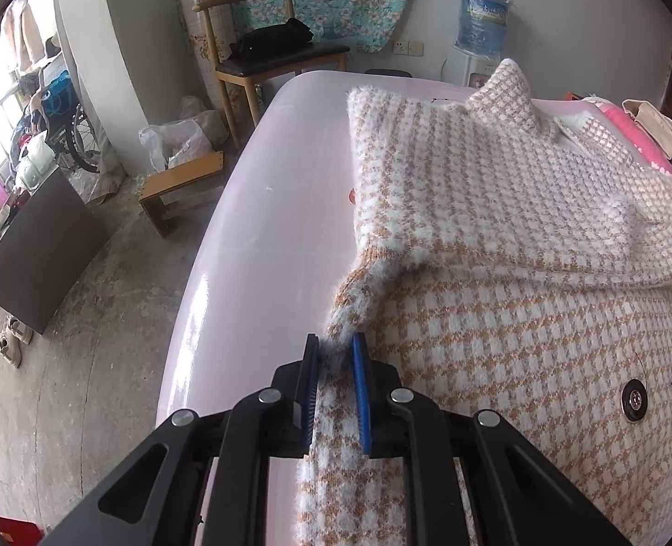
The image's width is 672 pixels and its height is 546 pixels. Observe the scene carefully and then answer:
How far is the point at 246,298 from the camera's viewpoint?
0.460 ft

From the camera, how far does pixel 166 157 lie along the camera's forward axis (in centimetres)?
99.4

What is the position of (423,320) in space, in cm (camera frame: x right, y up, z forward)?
(4.1, -2.3, 12.9)

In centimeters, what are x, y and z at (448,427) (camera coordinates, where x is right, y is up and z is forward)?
(3.1, -4.3, 6.6)

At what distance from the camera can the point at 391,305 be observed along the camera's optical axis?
13.4cm

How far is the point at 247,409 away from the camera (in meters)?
0.070

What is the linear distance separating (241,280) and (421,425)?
0.381 feet

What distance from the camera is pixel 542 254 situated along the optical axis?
12.9 cm

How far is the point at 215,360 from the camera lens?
0.400ft

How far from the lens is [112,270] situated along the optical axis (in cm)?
79.0

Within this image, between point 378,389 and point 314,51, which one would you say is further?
point 314,51

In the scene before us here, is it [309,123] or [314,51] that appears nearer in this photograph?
[309,123]

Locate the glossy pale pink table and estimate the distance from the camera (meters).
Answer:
[261,220], 0.172 meters

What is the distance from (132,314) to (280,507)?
0.848 m

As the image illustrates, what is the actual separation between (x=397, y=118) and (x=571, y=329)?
0.602 ft

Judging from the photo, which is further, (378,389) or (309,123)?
(309,123)

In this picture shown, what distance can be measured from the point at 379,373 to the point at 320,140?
7.90 inches

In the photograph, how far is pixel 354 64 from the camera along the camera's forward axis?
1.187m
